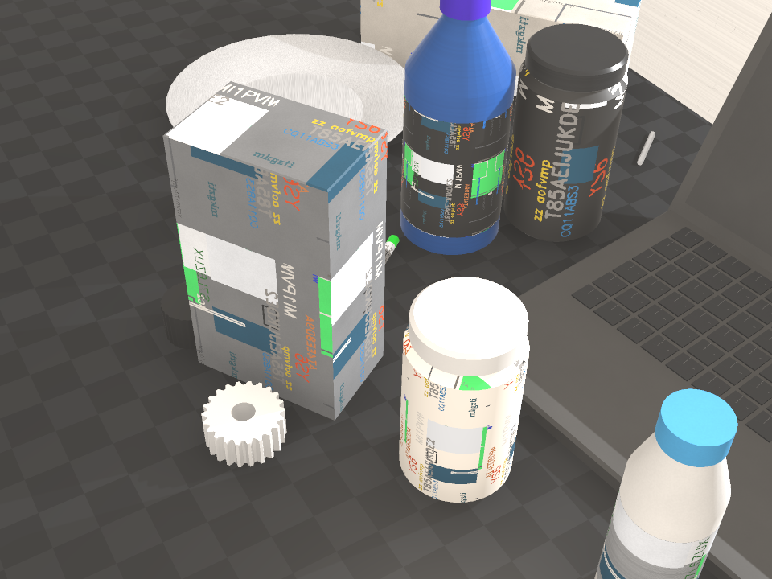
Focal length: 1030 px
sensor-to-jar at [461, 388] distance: 47.6 centimeters
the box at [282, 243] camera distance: 50.9 centimeters
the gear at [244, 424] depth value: 55.3 centimeters
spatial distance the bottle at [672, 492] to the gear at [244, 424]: 23.6 centimeters
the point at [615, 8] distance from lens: 79.7 centimeters
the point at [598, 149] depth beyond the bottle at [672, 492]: 23.1 centimeters
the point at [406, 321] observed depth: 64.2 centimeters
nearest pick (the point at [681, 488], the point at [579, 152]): The point at [681, 488]
